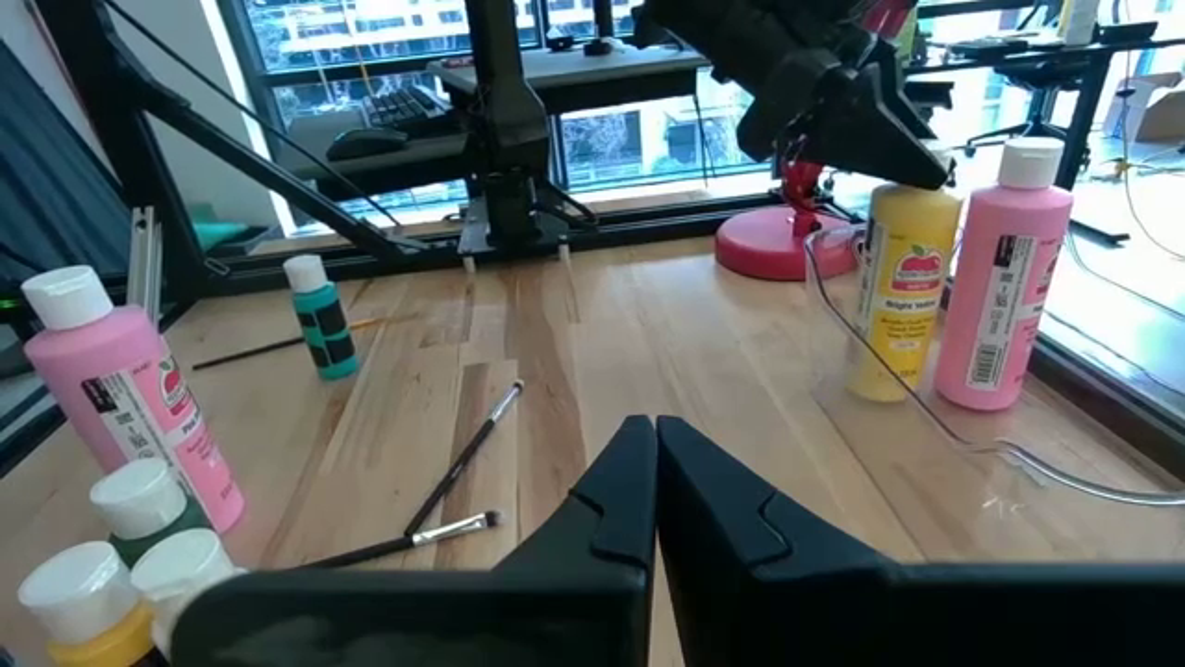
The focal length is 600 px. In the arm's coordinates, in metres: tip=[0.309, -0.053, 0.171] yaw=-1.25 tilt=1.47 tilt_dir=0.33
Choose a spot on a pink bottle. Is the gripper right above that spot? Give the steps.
Pink bottle: at (100, 358)
Spot straight below the gripper: below the image
Gap right in the image ≈ -0.256 m
Gap up in the image ≈ 0.158 m
Image right, in the arm's axes = (cos(yaw), sin(yaw)) = (cos(-1.25), sin(-1.25)) = (0.315, -0.949)
Image up, in the arm's axes = (-sin(yaw), cos(yaw)) = (0.949, 0.315)
Move = gap right × image right + gap up × image up = -0.256 × (0.315, -0.949) + 0.158 × (0.949, 0.315) = (0.069, 0.293) m
Target = tip + move = (0.309, -0.053) + (0.069, 0.293) = (0.378, 0.240) m
Length of the move = √(0.069² + 0.293²) = 0.301 m
Lined up (within 0.02 m)? 0.301 ≥ 0.02, so no
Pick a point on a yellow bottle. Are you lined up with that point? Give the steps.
Yellow bottle: at (915, 213)
Spot straight below the gripper: below the image
Gap right in the image ≈ 0.161 m
Gap up in the image ≈ 0.244 m
Image right, in the arm's axes = (cos(yaw), sin(yaw)) = (cos(-1.25), sin(-1.25)) = (0.315, -0.949)
Image up, in the arm's axes = (-sin(yaw), cos(yaw)) = (0.949, 0.315)
Move = gap right × image right + gap up × image up = 0.161 × (0.315, -0.949) + 0.244 × (0.949, 0.315) = (0.282, -0.076) m
Target = tip + move = (0.309, -0.053) + (0.282, -0.076) = (0.591, -0.129) m
Length of the move = √(0.282² + (-0.076)²) = 0.292 m
Lined up (within 0.02 m)? 0.292 ≥ 0.02, so no
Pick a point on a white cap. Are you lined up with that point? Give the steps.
White cap: at (67, 297)
Spot straight below the gripper: below the image
Gap right in the image ≈ -0.264 m
Gap up in the image ≈ 0.165 m
Image right, in the arm's axes = (cos(yaw), sin(yaw)) = (cos(-1.25), sin(-1.25)) = (0.315, -0.949)
Image up, in the arm's axes = (-sin(yaw), cos(yaw)) = (0.949, 0.315)
Move = gap right × image right + gap up × image up = -0.264 × (0.315, -0.949) + 0.165 × (0.949, 0.315) = (0.073, 0.303) m
Target = tip + move = (0.309, -0.053) + (0.073, 0.303) = (0.382, 0.250) m
Length of the move = √(0.073² + 0.303²) = 0.312 m
Lined up (within 0.02 m)? 0.312 ≥ 0.02, so no
